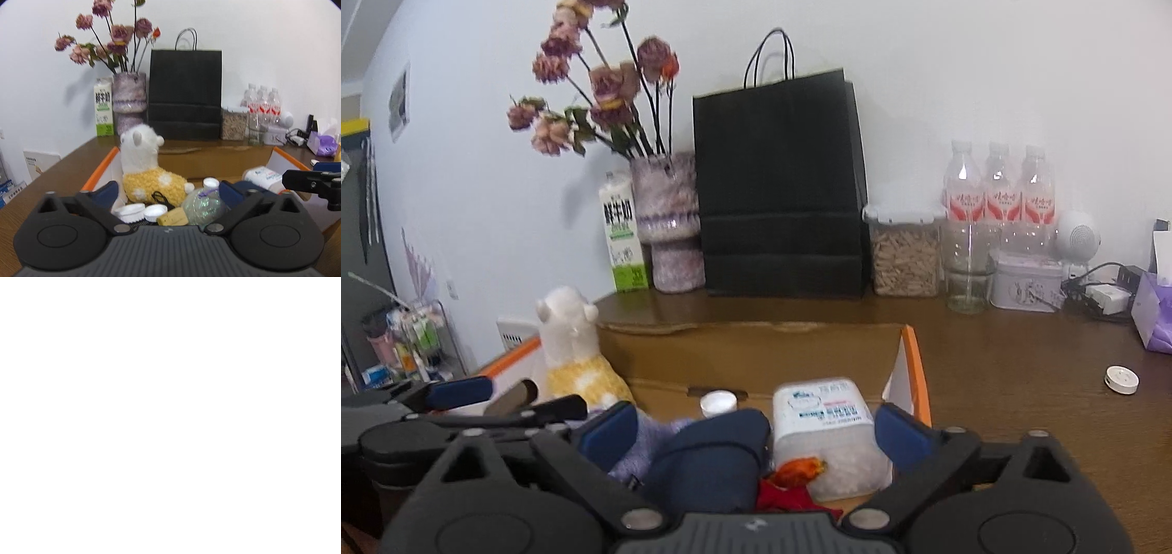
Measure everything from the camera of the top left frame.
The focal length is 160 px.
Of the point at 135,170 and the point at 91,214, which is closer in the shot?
the point at 91,214

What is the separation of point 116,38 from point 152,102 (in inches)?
10.07

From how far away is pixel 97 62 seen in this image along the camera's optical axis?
0.609m

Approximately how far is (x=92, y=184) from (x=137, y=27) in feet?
1.550

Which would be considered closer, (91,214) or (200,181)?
(91,214)

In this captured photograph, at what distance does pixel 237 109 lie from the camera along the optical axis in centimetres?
52.5

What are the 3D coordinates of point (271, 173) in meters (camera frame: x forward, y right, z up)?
(0.242, 0.185, -0.055)

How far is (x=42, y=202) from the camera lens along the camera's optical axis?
0.220ft

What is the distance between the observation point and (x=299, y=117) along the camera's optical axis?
605 mm

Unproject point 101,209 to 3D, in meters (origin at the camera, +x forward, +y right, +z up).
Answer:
(0.072, -0.035, -0.035)

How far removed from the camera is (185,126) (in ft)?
1.814

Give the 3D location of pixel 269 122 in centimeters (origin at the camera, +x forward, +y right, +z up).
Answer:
(56.9, 42.0, 8.5)

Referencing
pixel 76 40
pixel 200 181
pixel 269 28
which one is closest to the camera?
pixel 200 181

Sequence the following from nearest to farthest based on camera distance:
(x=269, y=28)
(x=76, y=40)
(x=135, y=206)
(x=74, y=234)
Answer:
(x=74, y=234) < (x=135, y=206) < (x=269, y=28) < (x=76, y=40)

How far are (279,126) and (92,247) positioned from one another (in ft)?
2.394

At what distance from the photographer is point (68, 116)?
2.293 feet

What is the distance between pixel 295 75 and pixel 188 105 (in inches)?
23.09

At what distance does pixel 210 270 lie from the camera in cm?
3.6

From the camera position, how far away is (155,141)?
224 millimetres

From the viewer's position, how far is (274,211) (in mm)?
64

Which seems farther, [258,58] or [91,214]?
[258,58]

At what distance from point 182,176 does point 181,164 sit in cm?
2.8

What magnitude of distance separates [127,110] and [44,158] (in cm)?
72.6
